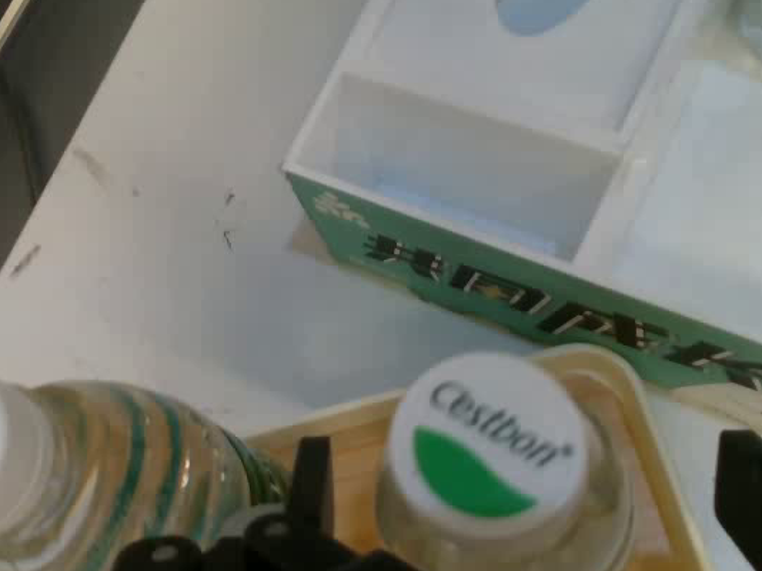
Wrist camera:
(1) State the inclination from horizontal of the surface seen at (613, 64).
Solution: approximately 2 degrees
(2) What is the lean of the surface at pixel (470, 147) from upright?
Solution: approximately 5 degrees
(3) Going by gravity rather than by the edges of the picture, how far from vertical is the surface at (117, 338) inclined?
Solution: approximately 90 degrees
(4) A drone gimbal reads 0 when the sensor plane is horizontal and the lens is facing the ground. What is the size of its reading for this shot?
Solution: approximately 24 degrees
